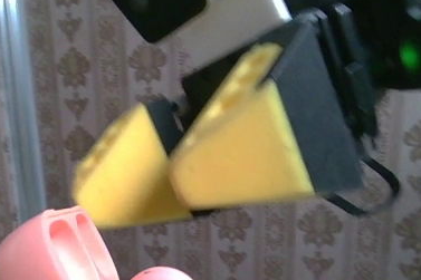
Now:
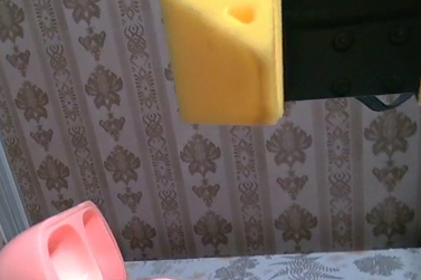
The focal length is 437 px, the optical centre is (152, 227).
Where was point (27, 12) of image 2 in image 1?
[93, 65]
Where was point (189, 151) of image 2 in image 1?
[221, 216]
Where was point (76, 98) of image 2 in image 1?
hidden
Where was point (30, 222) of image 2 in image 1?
hidden
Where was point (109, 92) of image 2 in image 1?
hidden
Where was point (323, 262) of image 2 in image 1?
out of view
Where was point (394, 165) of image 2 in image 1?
out of view
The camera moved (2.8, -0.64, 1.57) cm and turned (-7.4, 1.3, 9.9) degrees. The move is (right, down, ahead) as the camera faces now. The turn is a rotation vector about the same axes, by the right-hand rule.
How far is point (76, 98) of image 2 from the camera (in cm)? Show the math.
Same point in image 1: hidden, so can't triangulate
Depth ≈ 73.9 cm
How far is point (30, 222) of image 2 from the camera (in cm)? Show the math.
Same point in image 1: hidden, so can't triangulate
Depth ≈ 88.4 cm
